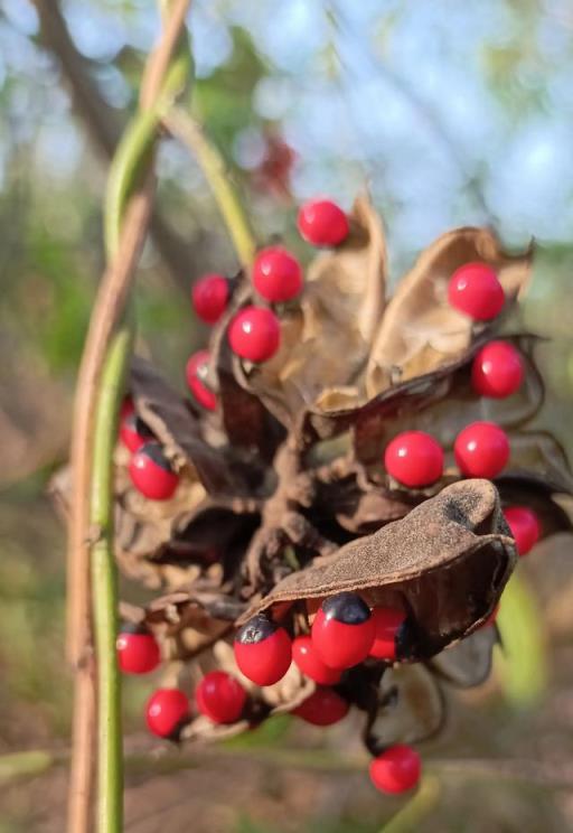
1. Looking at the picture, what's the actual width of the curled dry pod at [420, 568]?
About 1.2 centimetres
